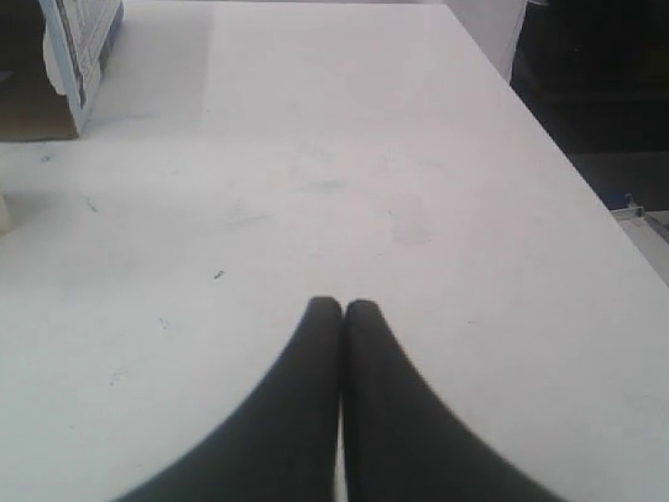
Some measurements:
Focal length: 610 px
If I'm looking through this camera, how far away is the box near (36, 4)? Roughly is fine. roughly 400 millimetres
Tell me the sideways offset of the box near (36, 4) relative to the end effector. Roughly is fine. left 195 millimetres
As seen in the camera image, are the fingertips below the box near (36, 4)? yes
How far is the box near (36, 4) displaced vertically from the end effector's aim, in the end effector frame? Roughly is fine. up 42 millimetres
